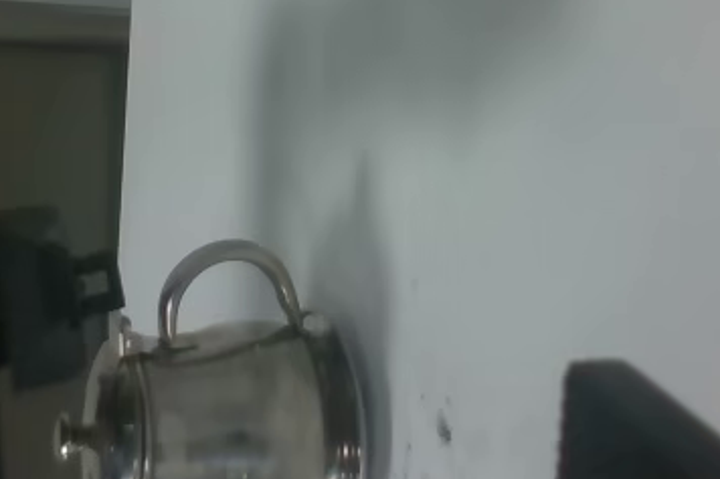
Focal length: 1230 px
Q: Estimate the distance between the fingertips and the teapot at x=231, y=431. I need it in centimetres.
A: 35.0 centimetres.
